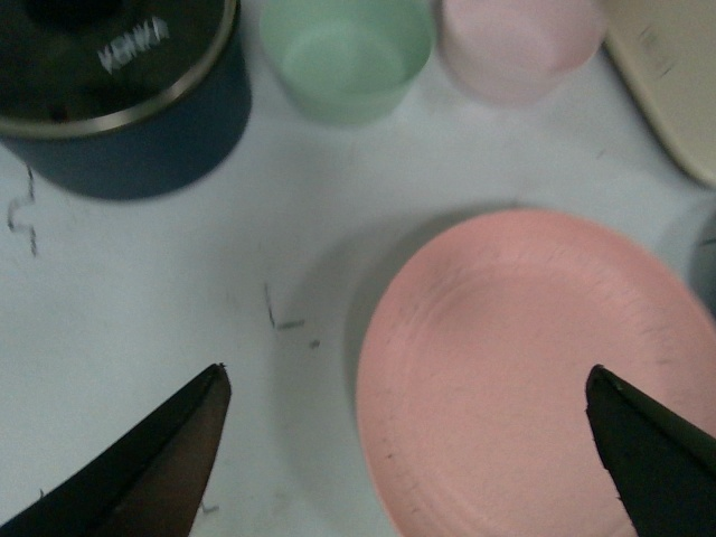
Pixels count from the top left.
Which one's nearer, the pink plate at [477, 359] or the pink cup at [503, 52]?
the pink plate
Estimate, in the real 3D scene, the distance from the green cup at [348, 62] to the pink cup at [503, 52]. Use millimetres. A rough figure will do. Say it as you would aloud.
one hundred twenty-three millimetres
